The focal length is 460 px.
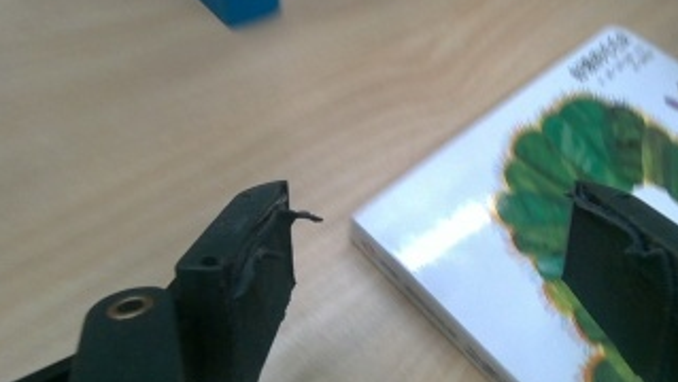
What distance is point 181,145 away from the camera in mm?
184

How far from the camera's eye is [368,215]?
0.508 ft

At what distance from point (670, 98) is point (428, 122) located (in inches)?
4.44

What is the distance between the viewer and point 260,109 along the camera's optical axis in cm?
19.6

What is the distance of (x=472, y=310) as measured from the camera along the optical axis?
139mm

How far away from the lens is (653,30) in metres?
0.240

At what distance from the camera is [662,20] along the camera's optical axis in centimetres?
24.6

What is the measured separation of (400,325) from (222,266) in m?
0.095

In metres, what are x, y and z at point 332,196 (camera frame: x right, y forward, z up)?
(-0.002, 0.175, -0.002)

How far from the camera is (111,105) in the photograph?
0.193 m

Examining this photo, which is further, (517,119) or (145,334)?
(517,119)

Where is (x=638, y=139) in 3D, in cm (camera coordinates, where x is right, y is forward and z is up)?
(12.4, 17.9, 2.2)

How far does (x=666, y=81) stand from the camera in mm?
201

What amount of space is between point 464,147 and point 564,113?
0.051m

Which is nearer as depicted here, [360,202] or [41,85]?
[360,202]

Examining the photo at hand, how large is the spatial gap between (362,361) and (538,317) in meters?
0.057

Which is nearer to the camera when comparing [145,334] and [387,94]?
[145,334]

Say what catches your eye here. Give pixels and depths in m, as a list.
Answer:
- cover [613,134]: 0.180 m
